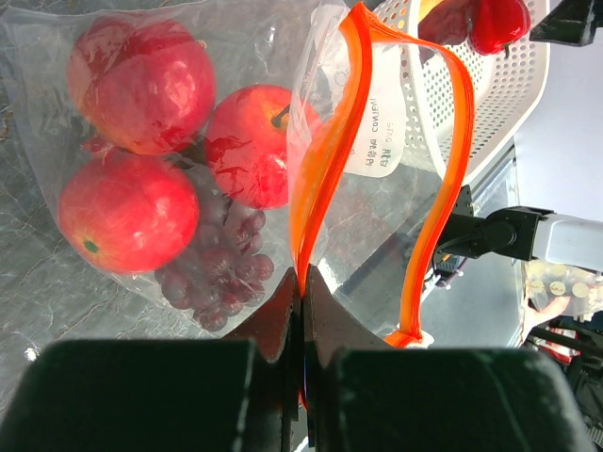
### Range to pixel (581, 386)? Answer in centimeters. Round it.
The depth is 316 cm.

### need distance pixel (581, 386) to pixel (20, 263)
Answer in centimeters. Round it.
The distance is about 412 cm.

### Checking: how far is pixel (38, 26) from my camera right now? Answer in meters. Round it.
0.23 m.

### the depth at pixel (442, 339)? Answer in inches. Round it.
Looks like 26 in.

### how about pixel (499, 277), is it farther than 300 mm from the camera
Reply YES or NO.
YES.

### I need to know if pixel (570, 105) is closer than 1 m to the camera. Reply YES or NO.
YES.

